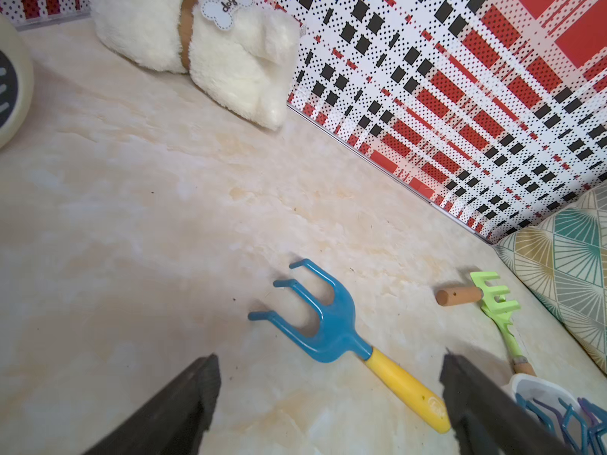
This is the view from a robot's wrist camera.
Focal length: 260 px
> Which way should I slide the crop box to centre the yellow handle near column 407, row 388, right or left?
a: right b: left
a
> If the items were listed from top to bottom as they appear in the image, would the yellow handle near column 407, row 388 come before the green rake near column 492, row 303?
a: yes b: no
b
